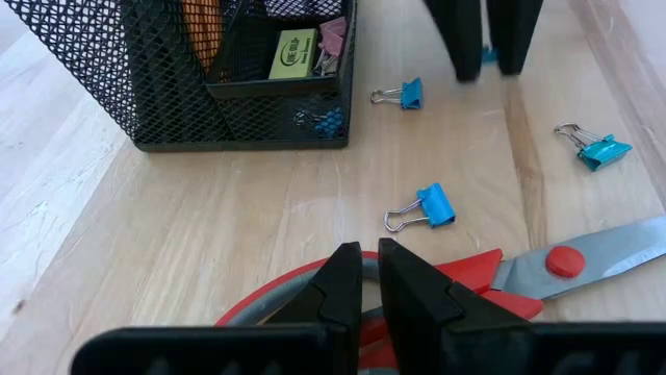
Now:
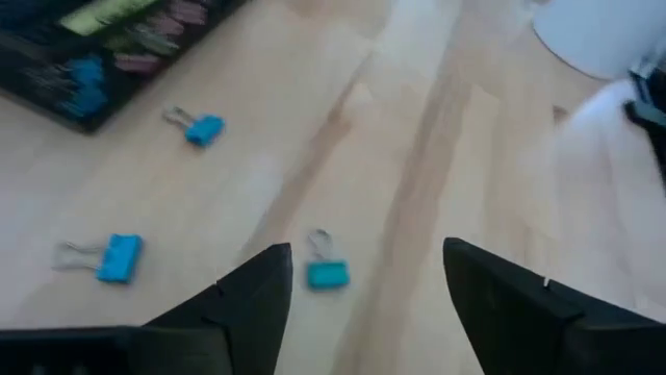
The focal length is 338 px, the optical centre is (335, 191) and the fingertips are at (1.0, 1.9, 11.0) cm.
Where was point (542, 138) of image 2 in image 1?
out of view
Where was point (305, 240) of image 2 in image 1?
[554, 135]
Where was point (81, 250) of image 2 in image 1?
[400, 213]
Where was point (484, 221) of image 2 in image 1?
out of view
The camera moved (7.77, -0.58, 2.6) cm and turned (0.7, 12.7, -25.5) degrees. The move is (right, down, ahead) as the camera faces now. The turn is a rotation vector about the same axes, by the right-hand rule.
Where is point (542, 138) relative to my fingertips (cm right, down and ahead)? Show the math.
In image 1: out of view, so can't triangulate
Estimated depth ≈ 23.5 cm
Right of the camera = (x - centre x) · depth / focal length = (542 - 335) · 23.5 / 338 = 14.4 cm
Down from the camera = (y - centre y) · depth / focal length = (138 - 191) · 23.5 / 338 = -3.7 cm
From the fingertips = (right, down, depth) - fingertips = (14.4, -3.7, 23.5) - (1.0, 1.9, 11.0) = (13.4, -5.6, 12.5) cm
Between the fingers? no
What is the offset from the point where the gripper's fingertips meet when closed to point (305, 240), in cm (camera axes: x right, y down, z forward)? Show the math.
In image 1: (554, 135)
Lens distortion: small
With the camera's turn undone = (554, 135) rotated by (-0.7, -12.7, 25.5) degrees = (463, 219)
Shift in x = 463 - 305 = 158 px
Pixels from centre = 463 - 335 = 128 px
Depth = (focal length · move right - pixels from centre · move ahead) / shift = (338 · 7.77 - 128 · 2.6) / 158 = (2626.26 - 332.8) / 158 = 2293.46 / 158 = 14.5 cm
Right of the camera = (x - centre x) · depth / focal length = (305 - 335) · 14.5 / 338 = -1.3 cm
Down from the camera = (y - centre y) · depth / focal length = (240 - 191) · 14.5 / 338 = 2.1 cm
From the fingertips = (right, down, depth) - fingertips = (-1.3, 2.1, 14.5) - (1.0, 1.9, 11.0) = (-2.3, 0.2, 3.5) cm
Between the fingers? no
